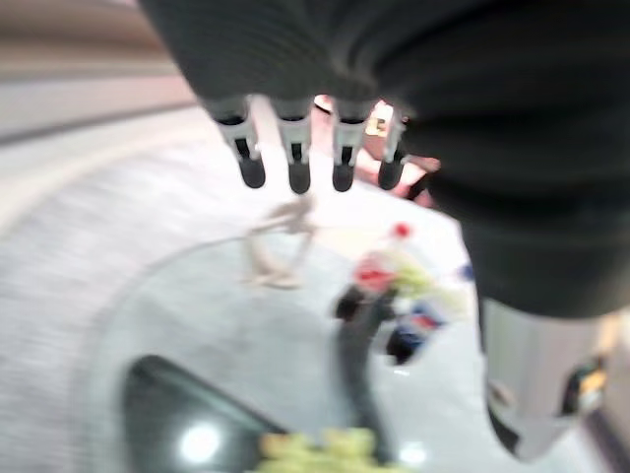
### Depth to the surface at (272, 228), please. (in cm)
about 44.9 centimeters

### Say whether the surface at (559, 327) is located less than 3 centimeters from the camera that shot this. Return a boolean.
false

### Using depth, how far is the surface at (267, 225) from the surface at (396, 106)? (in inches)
about 15.4 inches

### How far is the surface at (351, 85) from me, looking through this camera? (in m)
about 0.080 meters

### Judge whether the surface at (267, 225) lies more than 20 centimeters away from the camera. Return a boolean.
true

